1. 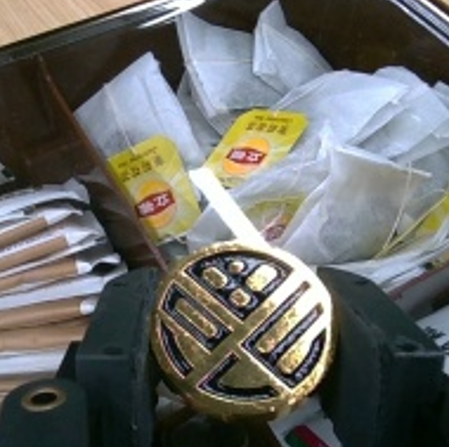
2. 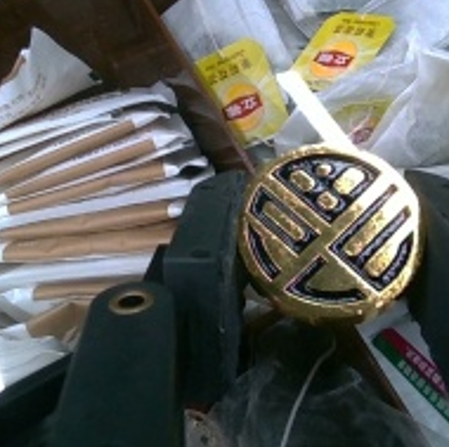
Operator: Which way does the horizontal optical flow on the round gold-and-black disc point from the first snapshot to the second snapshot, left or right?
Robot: Right
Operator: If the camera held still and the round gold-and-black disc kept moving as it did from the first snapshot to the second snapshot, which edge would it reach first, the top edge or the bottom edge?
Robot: The top edge
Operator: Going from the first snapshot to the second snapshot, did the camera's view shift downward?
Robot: Yes
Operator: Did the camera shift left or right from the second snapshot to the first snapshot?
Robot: Right
